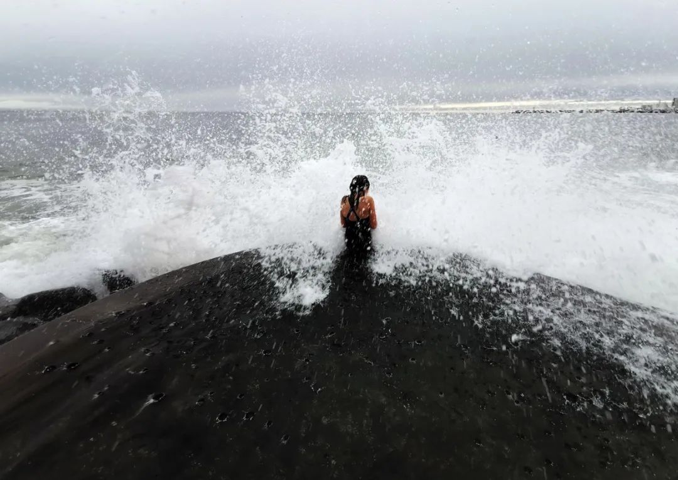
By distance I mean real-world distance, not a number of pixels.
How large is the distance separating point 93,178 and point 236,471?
30.9 ft

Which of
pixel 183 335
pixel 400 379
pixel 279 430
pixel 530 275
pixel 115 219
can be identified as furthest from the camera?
pixel 115 219

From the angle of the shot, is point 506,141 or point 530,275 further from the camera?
point 506,141

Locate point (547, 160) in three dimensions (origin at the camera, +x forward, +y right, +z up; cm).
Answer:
(1059, 597, 228)

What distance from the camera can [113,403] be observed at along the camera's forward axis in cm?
284

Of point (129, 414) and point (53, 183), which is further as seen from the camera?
point (53, 183)

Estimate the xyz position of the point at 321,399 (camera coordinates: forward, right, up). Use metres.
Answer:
(2.90, -0.14, -1.25)

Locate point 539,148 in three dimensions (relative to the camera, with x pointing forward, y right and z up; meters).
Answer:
(15.59, 8.46, 3.85)

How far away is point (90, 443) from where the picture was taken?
2471 millimetres

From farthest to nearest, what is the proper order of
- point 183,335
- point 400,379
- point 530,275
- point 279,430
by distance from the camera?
point 530,275
point 183,335
point 400,379
point 279,430

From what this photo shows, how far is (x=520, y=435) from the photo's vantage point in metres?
2.55

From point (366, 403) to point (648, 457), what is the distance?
1.87m

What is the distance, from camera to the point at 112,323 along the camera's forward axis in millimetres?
4039

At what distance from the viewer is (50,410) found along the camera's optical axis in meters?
2.76

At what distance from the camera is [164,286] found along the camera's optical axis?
5039 mm

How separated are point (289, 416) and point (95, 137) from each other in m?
71.0

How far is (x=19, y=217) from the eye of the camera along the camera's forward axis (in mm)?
11945

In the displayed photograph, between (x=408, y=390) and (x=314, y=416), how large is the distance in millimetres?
797

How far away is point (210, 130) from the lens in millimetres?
75125

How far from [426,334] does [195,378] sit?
2236 millimetres

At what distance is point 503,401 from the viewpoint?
288 cm

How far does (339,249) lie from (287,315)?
7.13 ft
